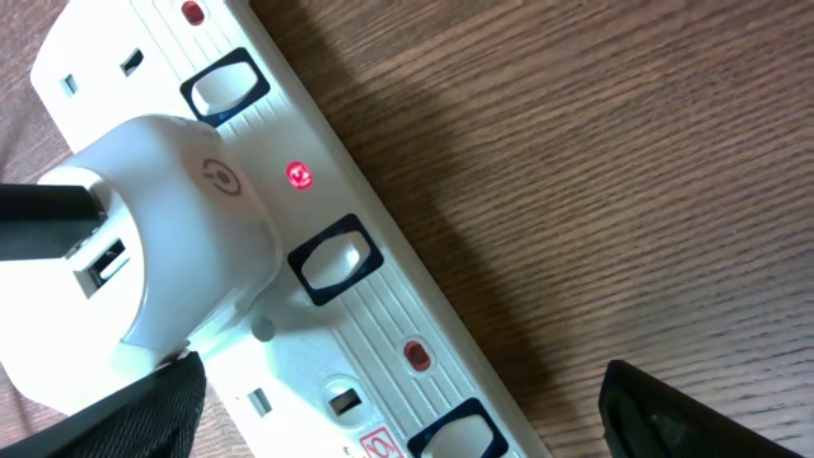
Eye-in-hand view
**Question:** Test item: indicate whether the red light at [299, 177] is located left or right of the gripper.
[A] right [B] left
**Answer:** [B]

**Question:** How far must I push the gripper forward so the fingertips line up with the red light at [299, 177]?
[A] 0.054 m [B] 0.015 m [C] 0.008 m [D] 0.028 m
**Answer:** [D]

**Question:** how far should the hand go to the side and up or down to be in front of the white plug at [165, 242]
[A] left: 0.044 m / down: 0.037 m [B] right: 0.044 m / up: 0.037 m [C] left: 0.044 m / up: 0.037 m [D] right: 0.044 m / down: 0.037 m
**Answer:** [C]

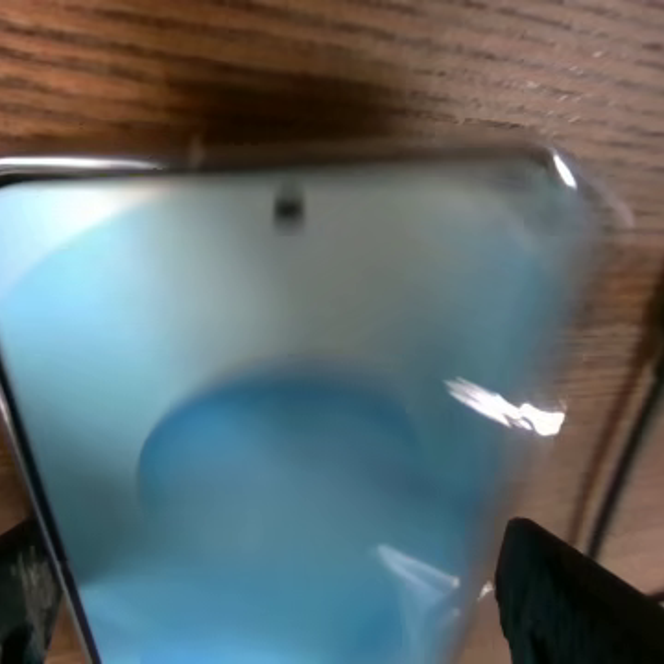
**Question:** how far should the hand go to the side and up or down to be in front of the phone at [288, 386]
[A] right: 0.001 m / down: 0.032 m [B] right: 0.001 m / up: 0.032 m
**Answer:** [B]

